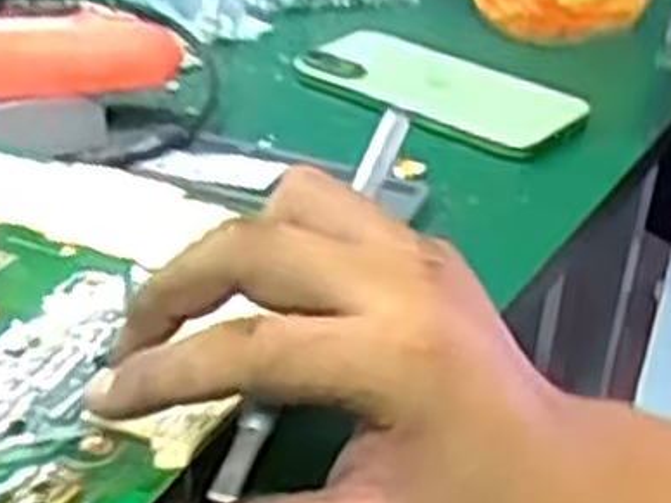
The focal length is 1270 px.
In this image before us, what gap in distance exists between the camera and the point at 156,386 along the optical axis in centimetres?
30.3

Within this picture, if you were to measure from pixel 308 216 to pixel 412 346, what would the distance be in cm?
4.8

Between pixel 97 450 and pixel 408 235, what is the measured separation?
0.101 meters

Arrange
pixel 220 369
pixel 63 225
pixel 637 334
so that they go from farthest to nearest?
1. pixel 637 334
2. pixel 63 225
3. pixel 220 369

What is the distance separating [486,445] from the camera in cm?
31.1

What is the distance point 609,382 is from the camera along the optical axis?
1.565 m

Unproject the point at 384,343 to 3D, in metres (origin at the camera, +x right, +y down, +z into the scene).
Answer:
(0.012, 0.022, 0.301)

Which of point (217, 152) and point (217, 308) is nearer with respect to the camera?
point (217, 308)

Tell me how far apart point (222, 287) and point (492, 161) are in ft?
0.962

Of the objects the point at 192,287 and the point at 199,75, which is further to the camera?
the point at 199,75

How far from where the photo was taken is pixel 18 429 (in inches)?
13.47

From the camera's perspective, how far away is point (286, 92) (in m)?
0.668

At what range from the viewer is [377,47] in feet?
2.273

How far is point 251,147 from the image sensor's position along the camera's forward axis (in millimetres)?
602

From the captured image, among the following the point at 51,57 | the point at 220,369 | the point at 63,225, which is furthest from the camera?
the point at 51,57

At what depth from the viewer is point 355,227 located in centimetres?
33.0

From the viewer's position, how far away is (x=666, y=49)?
590 millimetres

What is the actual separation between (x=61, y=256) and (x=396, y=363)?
164mm

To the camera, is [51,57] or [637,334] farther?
[637,334]

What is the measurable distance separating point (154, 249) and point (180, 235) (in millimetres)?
12

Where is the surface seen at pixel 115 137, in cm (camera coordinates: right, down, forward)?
(-10.3, -5.3, 59.7)

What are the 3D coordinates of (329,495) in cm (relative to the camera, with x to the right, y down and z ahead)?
(-0.2, 6.2, 32.0)

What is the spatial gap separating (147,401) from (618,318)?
1224mm
